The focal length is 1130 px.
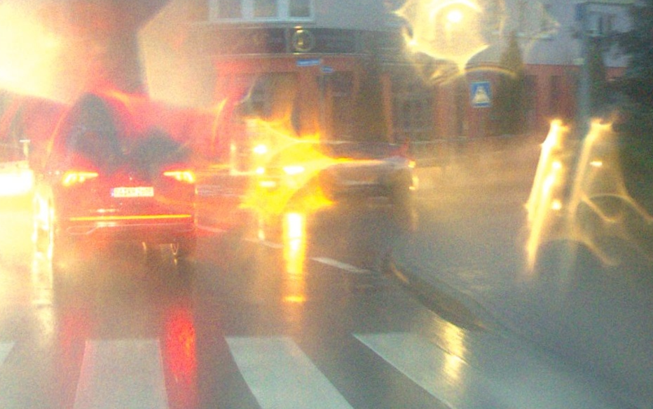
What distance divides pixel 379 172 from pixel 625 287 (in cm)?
1662

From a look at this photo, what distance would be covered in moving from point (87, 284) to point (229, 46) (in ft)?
71.2

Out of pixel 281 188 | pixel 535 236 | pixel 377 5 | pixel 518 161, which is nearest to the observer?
pixel 535 236

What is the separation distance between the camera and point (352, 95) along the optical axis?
39.8m

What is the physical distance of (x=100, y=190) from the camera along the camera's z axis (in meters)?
13.3

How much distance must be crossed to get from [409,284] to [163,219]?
324cm

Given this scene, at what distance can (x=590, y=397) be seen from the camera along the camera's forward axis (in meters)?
6.86

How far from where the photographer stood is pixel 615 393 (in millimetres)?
6976

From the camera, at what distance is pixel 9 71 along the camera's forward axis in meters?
44.2

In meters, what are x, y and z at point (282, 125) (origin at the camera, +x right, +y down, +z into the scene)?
(-1.39, -2.39, 36.11)

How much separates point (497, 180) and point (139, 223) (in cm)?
2628

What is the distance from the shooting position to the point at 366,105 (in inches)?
1362

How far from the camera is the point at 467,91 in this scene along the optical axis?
35.7 m

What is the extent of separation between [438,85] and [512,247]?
26.5 m

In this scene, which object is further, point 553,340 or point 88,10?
point 88,10

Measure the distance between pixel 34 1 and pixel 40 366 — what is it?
119 feet

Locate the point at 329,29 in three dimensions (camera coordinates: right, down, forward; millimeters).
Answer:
(96, -4718, 31795)

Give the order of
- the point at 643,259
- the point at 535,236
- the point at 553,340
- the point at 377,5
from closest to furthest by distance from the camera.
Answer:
the point at 553,340 < the point at 643,259 < the point at 535,236 < the point at 377,5

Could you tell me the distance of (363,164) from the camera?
2659cm

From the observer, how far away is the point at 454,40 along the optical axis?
40023 millimetres

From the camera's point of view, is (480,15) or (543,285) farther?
(480,15)

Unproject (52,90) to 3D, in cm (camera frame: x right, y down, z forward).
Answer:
(-1006, -399, 4180)

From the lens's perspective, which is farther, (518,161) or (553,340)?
(518,161)
